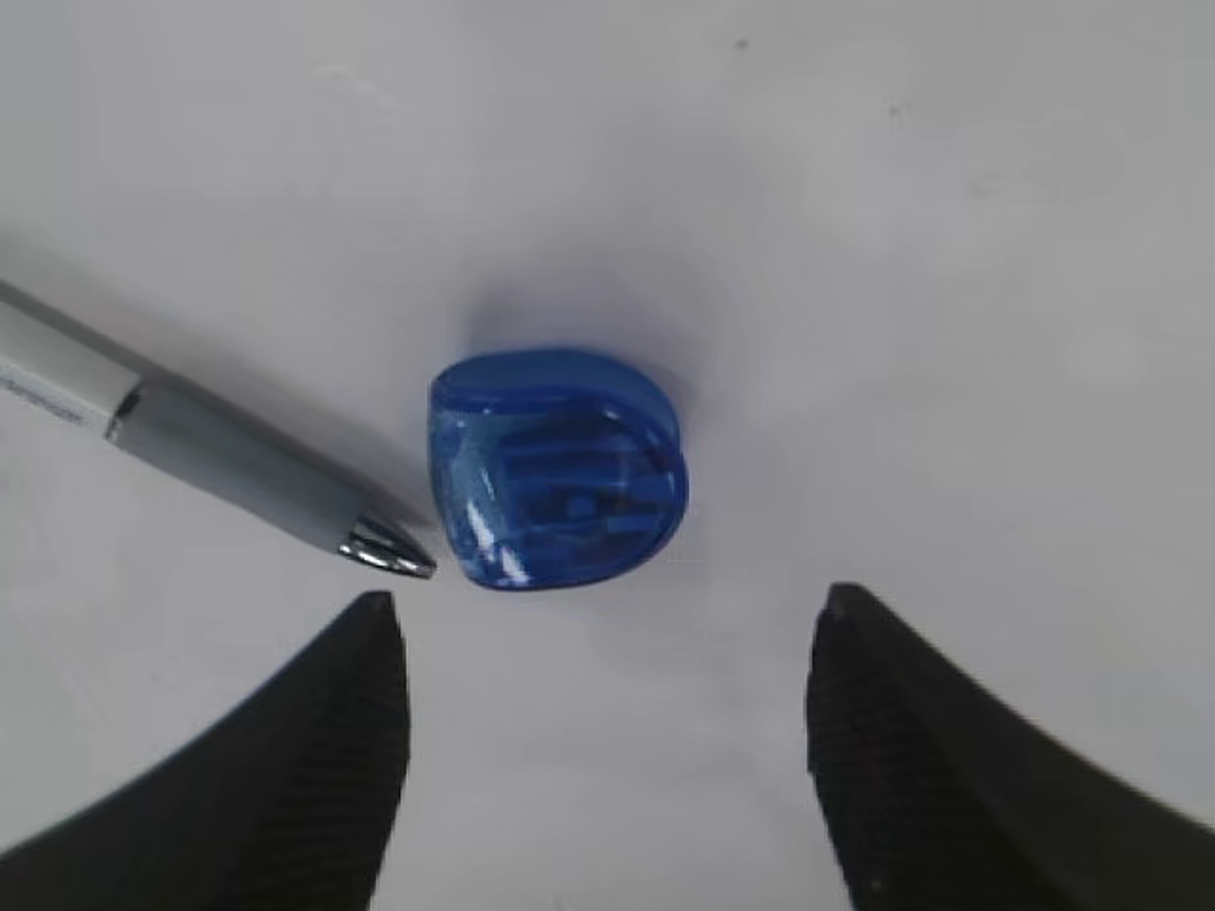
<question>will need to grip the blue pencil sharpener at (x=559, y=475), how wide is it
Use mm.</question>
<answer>39 mm or so.</answer>
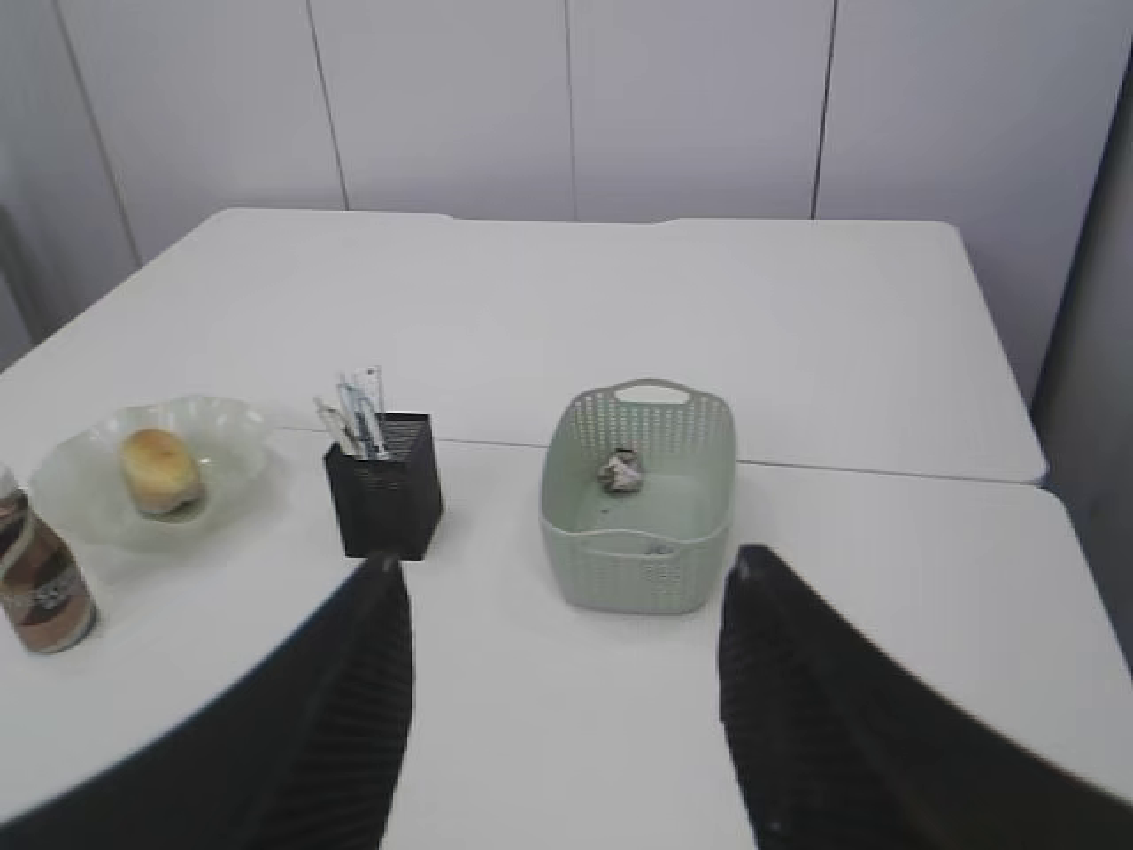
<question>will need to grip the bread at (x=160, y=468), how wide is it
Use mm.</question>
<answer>61 mm or so.</answer>
